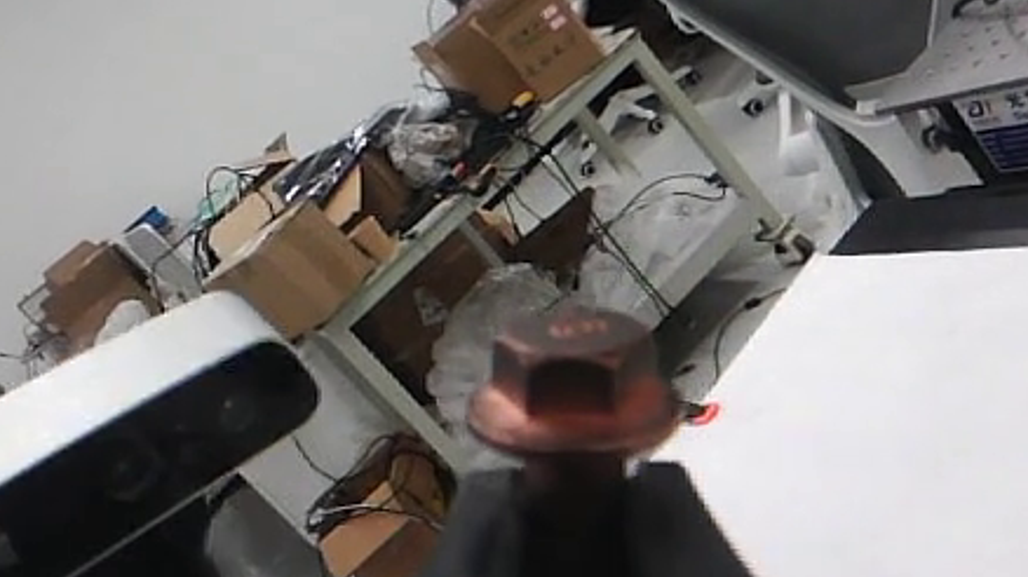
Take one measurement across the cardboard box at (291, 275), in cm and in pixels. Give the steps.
Actual size ~ 23.4 cm
Edges: (255, 239), (331, 315)
Apparent size = sqrt((331 - 255)**2 + (315 - 239)**2) = 107 px
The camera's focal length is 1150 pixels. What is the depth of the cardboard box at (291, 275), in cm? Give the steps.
Distance = focal length * actual size / apparent size = 1150 * 23.4 / 107 = 251.5 cm
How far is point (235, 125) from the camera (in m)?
4.006
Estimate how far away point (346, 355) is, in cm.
254.9
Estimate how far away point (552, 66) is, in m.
2.676
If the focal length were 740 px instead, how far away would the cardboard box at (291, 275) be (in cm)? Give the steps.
Distance = focal length * actual size / apparent size = 740 * 23.4 / 107 = 161.8 cm
